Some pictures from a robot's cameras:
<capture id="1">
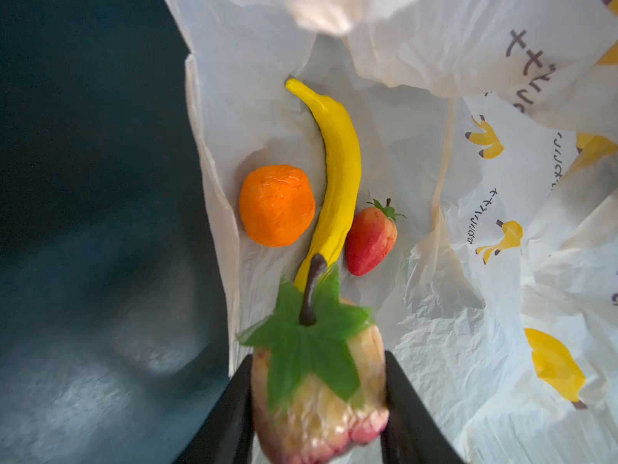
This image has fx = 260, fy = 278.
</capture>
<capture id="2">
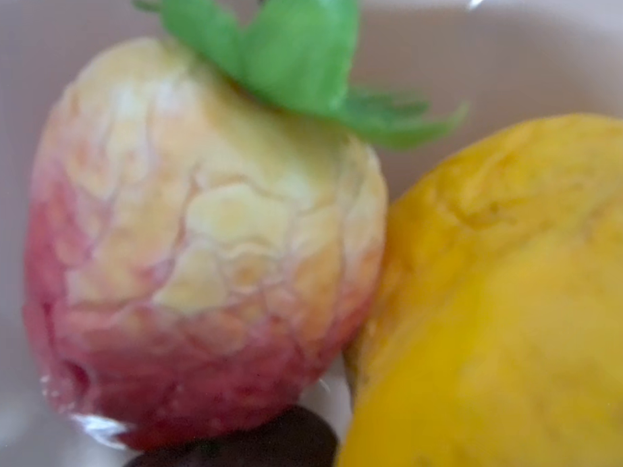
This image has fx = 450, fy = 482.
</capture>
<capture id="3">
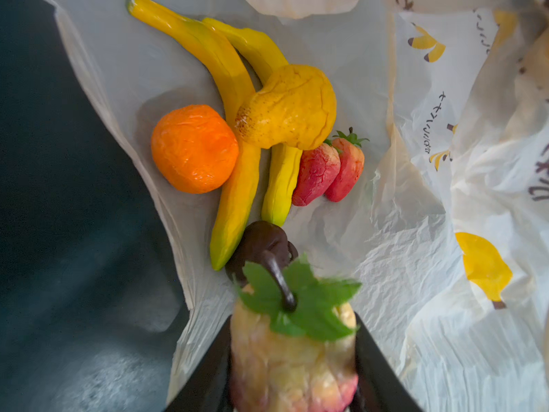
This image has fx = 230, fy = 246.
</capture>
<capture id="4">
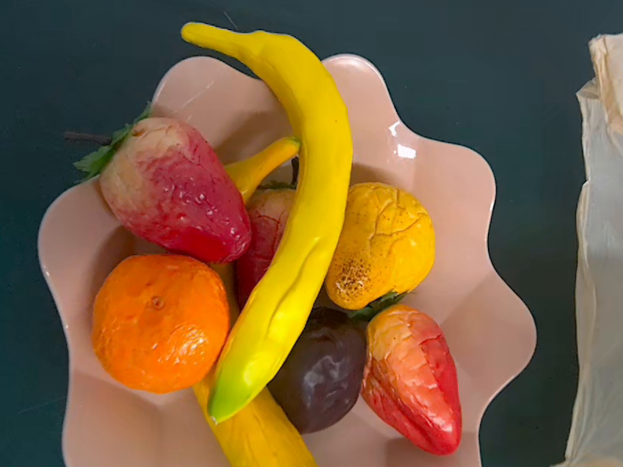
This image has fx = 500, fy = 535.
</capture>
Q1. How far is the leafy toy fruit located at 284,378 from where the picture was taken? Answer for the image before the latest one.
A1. 6.7 centimetres

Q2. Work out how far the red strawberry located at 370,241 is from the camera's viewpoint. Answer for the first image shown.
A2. 27.2 centimetres

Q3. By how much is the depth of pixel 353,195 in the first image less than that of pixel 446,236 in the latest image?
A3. 5.4 centimetres

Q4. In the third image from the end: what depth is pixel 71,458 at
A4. 9.3 centimetres

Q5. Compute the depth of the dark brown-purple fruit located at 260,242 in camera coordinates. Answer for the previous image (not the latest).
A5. 18.1 centimetres

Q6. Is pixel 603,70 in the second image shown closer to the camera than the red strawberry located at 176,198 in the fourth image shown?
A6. Yes

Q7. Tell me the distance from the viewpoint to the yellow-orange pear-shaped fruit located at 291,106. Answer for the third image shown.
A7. 16.6 centimetres

